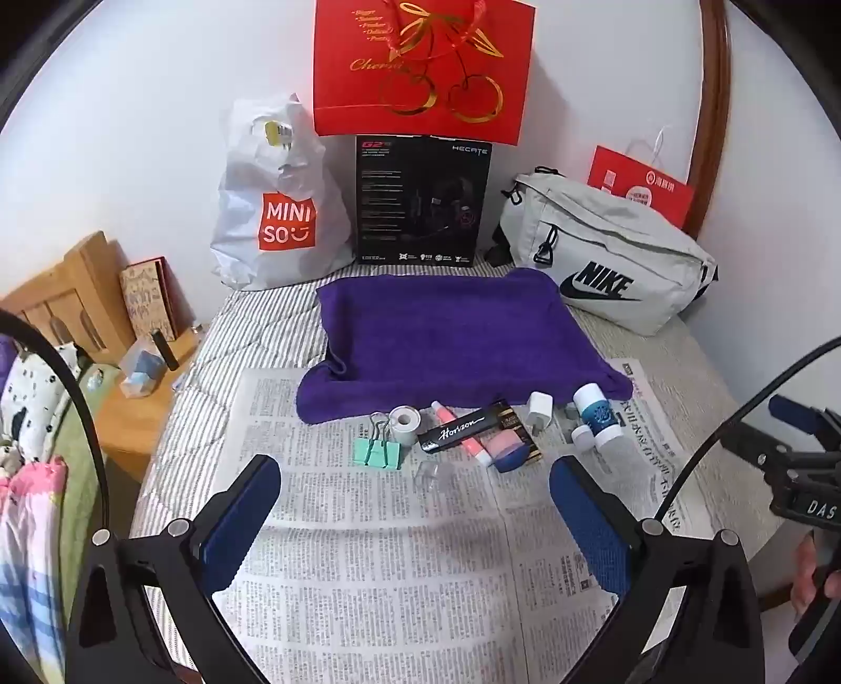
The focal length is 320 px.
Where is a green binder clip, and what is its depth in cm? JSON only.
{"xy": [372, 452], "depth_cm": 29.2}
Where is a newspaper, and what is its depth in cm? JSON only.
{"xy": [366, 575], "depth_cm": 21.5}
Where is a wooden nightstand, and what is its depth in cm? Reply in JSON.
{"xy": [141, 421], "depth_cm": 47.8}
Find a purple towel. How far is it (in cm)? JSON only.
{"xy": [416, 340], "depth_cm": 41.3}
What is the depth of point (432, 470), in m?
0.294
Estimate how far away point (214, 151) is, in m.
0.432
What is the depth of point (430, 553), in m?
0.232
